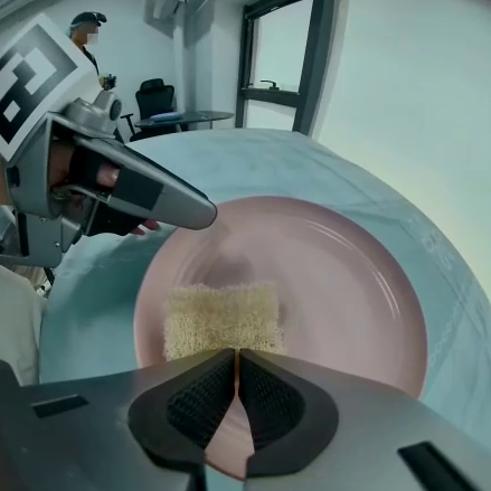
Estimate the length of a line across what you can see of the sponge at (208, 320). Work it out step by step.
Actual size ~ 9.1 cm
Edges: (164, 323), (279, 316)
Apparent size = sqrt((279 - 164)**2 + (323 - 316)**2) = 115 px
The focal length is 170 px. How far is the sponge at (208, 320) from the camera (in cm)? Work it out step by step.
Depth = focal length * actual size / apparent size = 170 * 9.1 / 115 = 13.5 cm
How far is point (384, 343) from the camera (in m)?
0.121
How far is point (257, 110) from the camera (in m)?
1.214
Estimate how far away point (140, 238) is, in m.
0.184
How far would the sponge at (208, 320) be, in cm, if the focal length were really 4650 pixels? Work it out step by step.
Depth = focal length * actual size / apparent size = 4650 * 9.1 / 115 = 368.0 cm
